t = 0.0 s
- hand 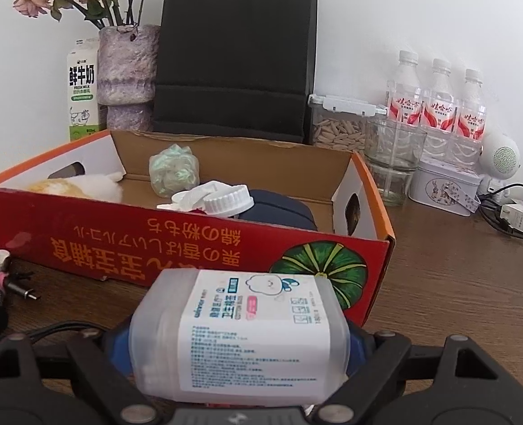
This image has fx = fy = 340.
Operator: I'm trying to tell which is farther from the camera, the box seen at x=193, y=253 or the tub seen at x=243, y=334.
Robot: box
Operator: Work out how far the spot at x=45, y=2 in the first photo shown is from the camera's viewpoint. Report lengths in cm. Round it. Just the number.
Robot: 42
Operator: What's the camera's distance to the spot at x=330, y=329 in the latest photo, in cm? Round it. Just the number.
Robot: 10
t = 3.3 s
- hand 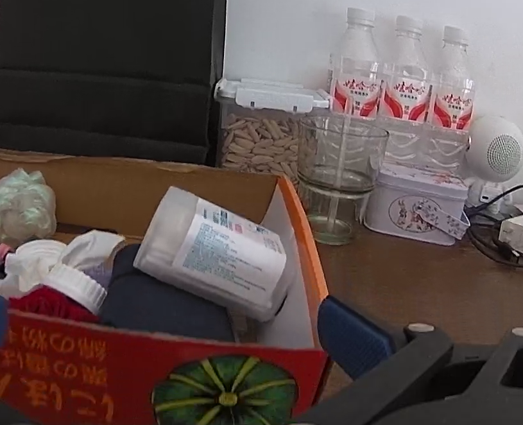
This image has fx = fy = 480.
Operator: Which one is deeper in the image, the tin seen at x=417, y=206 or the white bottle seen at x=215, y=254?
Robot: tin
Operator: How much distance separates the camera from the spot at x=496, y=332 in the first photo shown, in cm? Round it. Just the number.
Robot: 21
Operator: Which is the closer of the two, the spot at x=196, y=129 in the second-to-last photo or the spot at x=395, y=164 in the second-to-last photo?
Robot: spot at x=395, y=164 in the second-to-last photo
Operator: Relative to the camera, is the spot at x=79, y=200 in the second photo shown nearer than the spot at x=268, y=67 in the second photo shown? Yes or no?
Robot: yes
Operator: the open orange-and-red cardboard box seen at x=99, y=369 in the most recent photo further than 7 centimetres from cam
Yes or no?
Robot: yes
